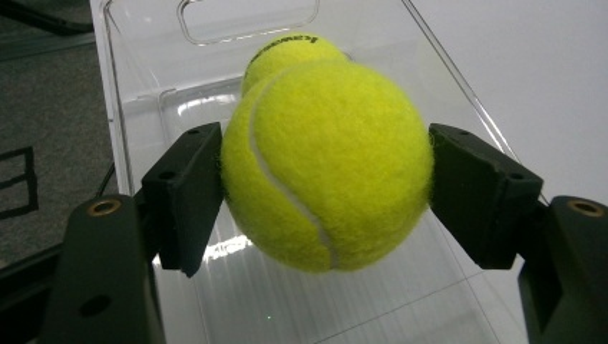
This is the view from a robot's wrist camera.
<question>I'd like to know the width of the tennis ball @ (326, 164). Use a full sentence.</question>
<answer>Side to side, the width of the tennis ball @ (326, 164) is about 6.5 centimetres.</answer>
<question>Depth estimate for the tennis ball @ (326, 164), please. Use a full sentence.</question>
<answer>The distance from the camera to the tennis ball @ (326, 164) is 8.3 centimetres.</answer>
